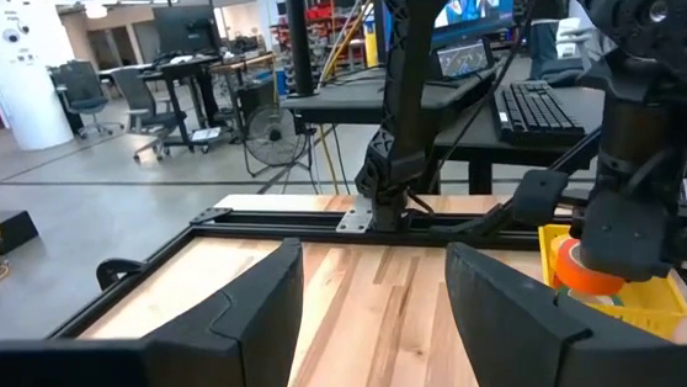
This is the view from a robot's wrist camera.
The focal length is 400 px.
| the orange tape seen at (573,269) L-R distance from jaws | 205 mm to the right |
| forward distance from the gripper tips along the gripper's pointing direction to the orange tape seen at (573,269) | 223 mm |
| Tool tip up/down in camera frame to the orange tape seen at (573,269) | down |
